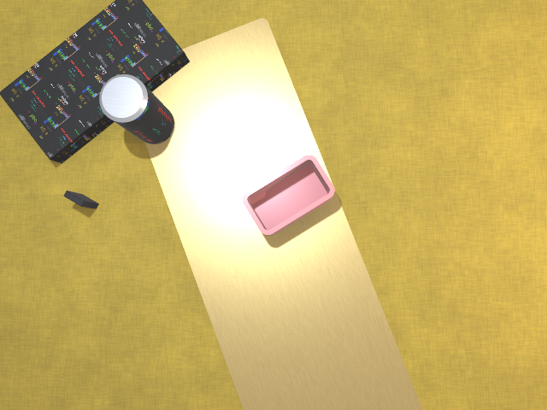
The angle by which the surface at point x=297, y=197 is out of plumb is 90°.
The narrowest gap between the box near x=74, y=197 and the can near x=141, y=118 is 4.0in.
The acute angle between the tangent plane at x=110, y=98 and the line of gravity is 90°.
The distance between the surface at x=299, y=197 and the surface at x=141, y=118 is 8.7in.
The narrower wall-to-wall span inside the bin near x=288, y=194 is 1.9in.
